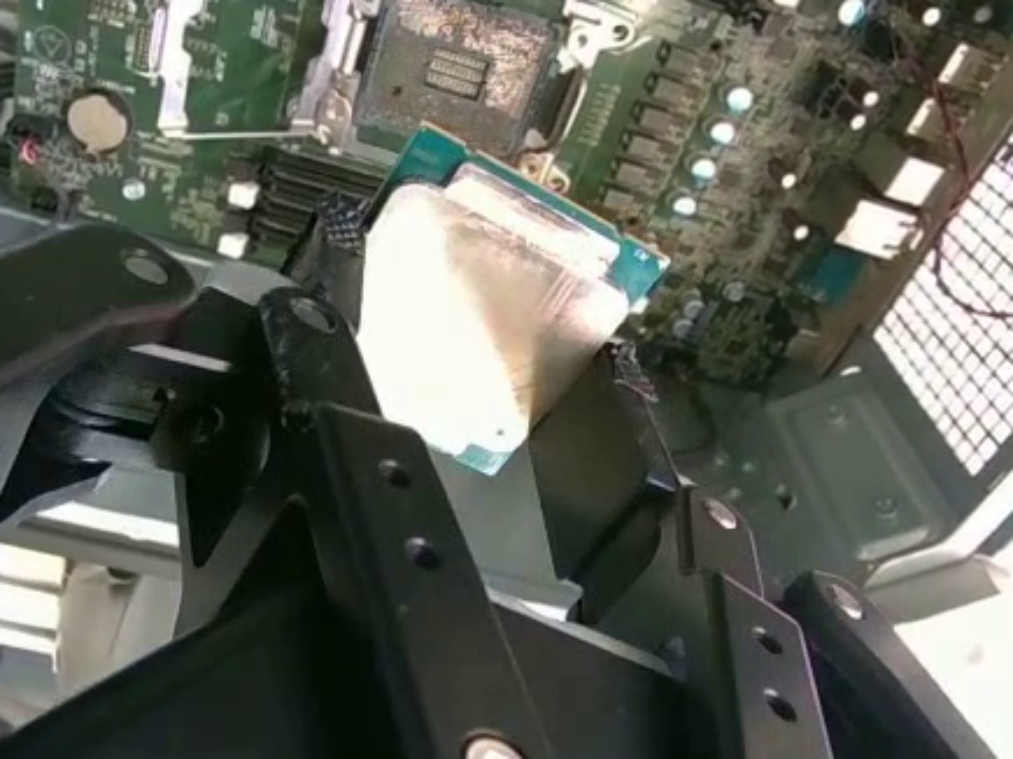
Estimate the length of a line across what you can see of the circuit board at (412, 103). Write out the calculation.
Real span ≈ 30.0 cm
Opposite edges: (19, 103), (904, 103)
Span in pixels = 904 - 19 = 885 px
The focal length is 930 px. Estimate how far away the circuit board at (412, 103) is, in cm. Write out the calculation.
Distance = focal length · real span / span in pixels = 930 · 30.0 / 885 = 31.5 cm
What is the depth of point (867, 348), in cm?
32.3
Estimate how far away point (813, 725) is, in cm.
8.3
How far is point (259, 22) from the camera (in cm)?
30.1
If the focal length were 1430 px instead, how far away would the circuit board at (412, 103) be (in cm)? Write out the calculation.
Distance = focal length · real span / span in pixels = 1430 · 30.0 / 885 = 48.5 cm
